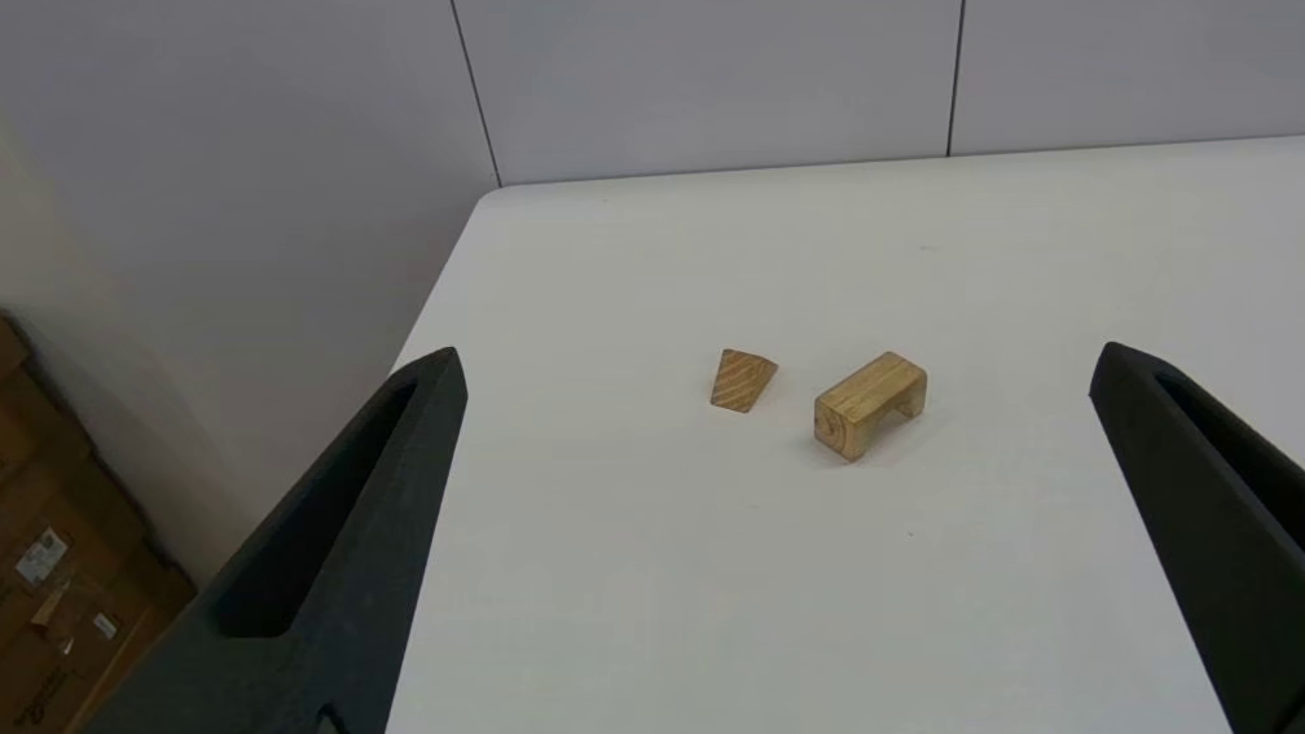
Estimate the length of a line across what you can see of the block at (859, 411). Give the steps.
Actual size: about 6.8 cm
Opposite edges: (820, 441), (919, 368)
Size in the image = sqrt((919 - 820)^2 + (441 - 368)^2) = 123 px
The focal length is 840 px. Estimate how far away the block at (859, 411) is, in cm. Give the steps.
Depth = focal length * actual size / size in the image = 840 * 6.8 / 123 = 46.4 cm
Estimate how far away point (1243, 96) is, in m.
0.697
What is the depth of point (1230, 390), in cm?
47.7
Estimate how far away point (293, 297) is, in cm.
83.0
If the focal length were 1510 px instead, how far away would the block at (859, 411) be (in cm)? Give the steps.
Depth = focal length * actual size / size in the image = 1510 * 6.8 / 123 = 83.5 cm
